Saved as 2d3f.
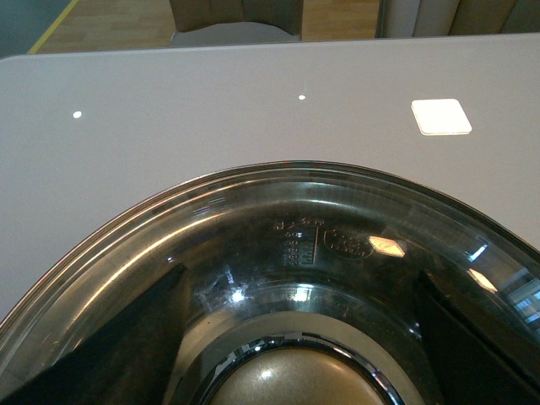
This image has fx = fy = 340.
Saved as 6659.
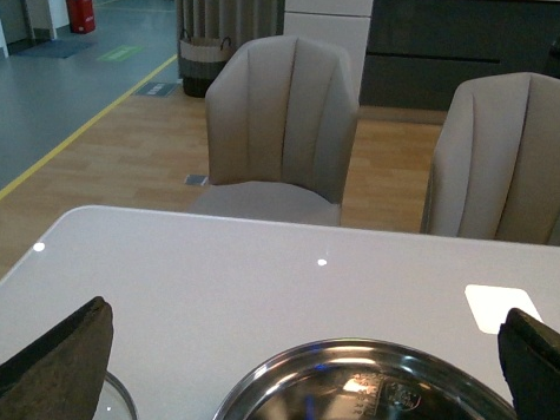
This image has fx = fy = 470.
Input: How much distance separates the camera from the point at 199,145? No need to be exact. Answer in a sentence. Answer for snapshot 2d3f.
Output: I'd estimate 40 centimeters.
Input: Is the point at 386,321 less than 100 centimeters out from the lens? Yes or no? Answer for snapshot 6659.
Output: yes
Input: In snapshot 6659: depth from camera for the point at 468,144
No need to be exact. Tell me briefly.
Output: Close to 113 centimeters.
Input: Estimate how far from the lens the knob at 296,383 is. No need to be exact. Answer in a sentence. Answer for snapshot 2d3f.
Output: That's 9 centimeters.
